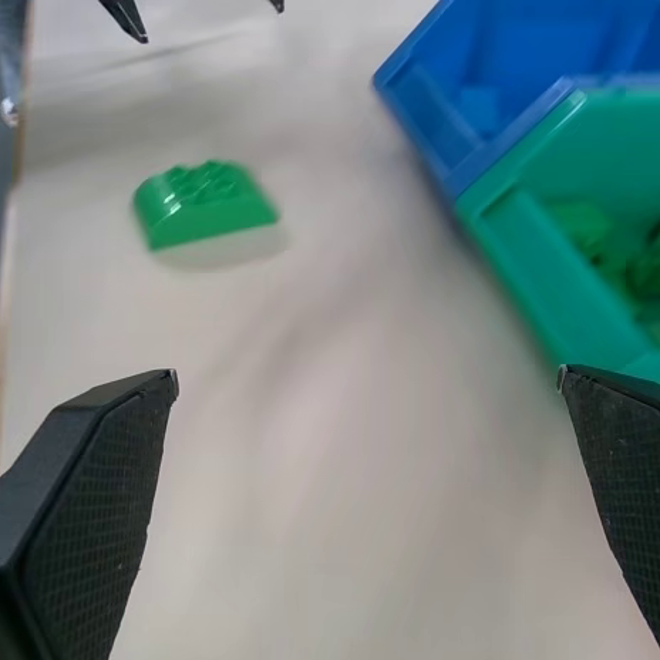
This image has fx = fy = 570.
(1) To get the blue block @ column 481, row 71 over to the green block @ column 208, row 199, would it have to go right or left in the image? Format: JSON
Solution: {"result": "left"}
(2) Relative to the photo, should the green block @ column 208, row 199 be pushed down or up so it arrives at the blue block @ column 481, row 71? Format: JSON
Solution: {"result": "up"}
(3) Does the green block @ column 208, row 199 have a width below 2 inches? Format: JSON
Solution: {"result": true}
